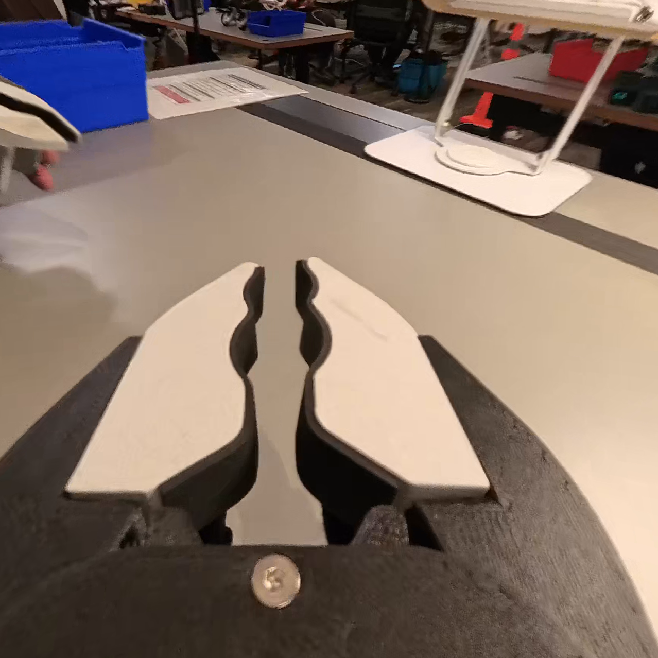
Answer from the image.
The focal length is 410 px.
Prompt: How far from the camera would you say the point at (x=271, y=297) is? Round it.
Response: About 30 cm.

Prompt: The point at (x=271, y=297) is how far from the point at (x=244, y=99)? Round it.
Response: Best guess: 51 cm.

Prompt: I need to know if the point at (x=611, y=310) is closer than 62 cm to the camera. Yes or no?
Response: yes

